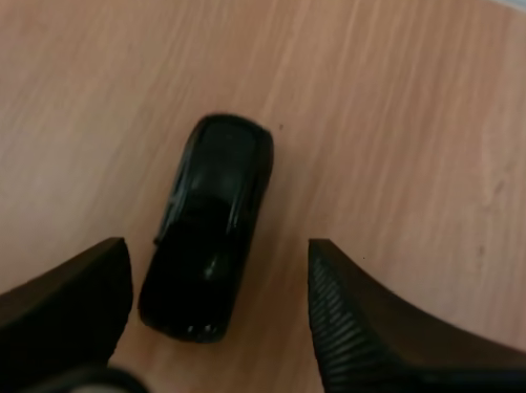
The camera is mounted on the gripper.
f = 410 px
What is the distance between the camera and the small black toy car at (208, 225)? (Unit: inches)
=> ~4.6 inches
2 inches of clearance, enough for the small black toy car at (208, 225)?
=> yes
Along whichever side is longest, how long is the small black toy car at (208, 225)? (Unit: inches)
=> ~2.7 inches
